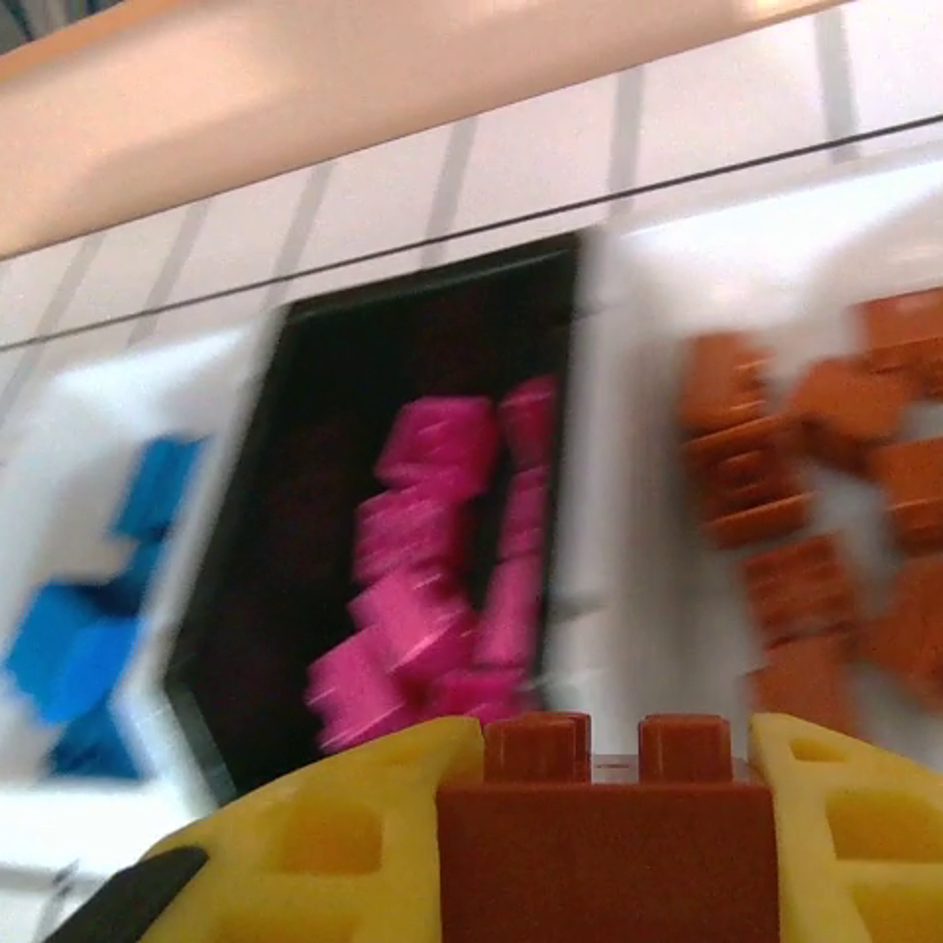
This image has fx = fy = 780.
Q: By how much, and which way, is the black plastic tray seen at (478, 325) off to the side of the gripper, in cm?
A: It's 4.0 centimeters to the left.
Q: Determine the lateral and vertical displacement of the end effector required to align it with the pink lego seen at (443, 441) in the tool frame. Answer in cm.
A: Move 5.7 centimeters to the left and 4.4 centimeters down.
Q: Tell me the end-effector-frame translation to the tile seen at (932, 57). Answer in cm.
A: In gripper coordinates, the offset from the fingertips to the tile seen at (932, 57) is 14.5 centimeters to the right, 8.7 centimeters up and 31.1 centimeters forward.
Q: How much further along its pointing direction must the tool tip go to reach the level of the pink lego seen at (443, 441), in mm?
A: Roughly 199 millimeters ahead of the tips.
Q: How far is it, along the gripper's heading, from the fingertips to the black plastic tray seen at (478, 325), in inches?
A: 7.4 inches ahead.
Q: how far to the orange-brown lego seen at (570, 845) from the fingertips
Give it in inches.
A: Distance is 1.3 inches.
